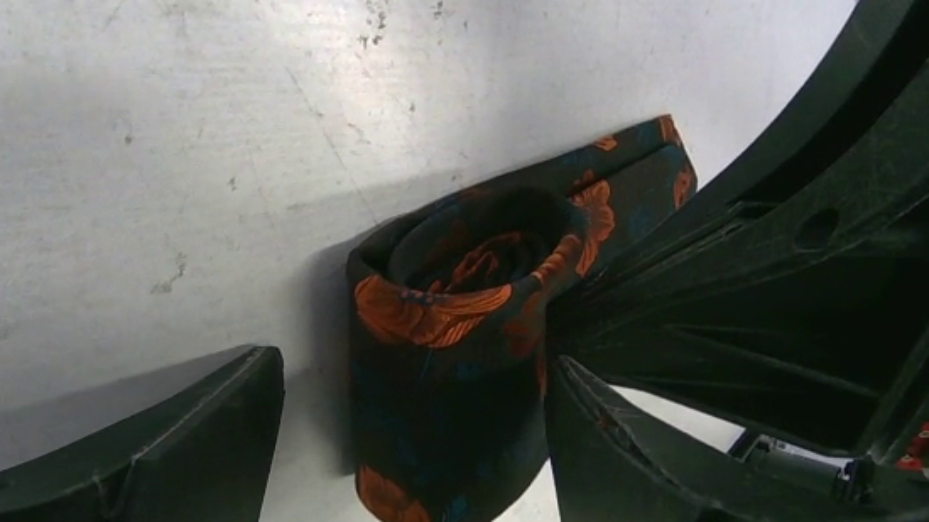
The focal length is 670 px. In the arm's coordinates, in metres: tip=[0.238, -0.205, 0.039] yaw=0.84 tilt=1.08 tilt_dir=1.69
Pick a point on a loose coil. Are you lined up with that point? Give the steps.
Loose coil: at (453, 386)
Going straight down, the gripper lands at: (410, 367)
Gap right in the image ≈ 0.001 m
Gap up in the image ≈ -0.002 m
Image right, in the arm's axes = (cos(yaw), sin(yaw)) = (cos(0.84), sin(0.84)) = (0.667, 0.745)
Image up, in the arm's axes = (-sin(yaw), cos(yaw)) = (-0.745, 0.667)
Move = gap right * image right + gap up * image up = 0.001 * (0.667, 0.745) + (-0.002) * (-0.745, 0.667) = (0.002, -0.001) m
Target = tip + move = (0.238, -0.205) + (0.002, -0.001) = (0.240, -0.206) m
Distance to move = sqrt(0.002^2 + (-0.001)^2) = 0.002 m
Lined up (within 0.02 m)? 0.002 < 0.02, so yes
